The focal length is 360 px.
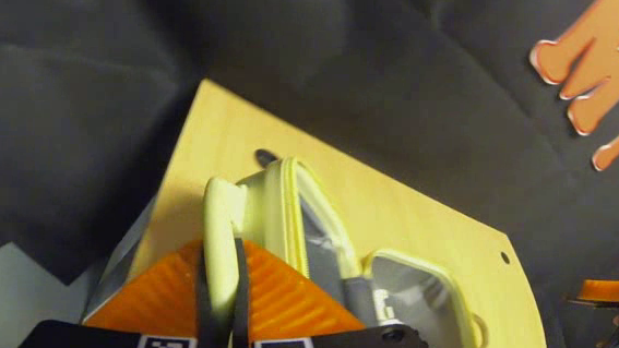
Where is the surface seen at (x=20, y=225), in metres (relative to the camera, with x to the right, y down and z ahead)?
(-0.680, 0.193, 0.638)

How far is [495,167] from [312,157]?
0.45m

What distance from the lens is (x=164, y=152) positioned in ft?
2.29

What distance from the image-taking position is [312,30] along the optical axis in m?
0.49

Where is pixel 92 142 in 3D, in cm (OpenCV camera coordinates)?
(-41.1, -5.3, 57.3)

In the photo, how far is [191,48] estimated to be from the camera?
529mm

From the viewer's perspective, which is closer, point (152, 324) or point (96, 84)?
point (152, 324)

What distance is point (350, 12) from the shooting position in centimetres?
45.8

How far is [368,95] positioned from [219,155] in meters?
0.28

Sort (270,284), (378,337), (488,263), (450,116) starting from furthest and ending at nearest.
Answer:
1. (488,263)
2. (450,116)
3. (270,284)
4. (378,337)

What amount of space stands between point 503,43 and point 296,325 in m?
0.57

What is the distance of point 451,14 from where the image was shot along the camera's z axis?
1.453ft

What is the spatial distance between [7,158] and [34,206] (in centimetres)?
17.5

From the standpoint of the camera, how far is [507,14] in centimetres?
43.1

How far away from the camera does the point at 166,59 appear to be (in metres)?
0.54

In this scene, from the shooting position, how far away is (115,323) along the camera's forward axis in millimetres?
80

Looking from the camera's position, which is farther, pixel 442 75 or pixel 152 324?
pixel 442 75

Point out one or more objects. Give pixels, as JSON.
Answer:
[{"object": "suitcase", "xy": [293, 212]}]
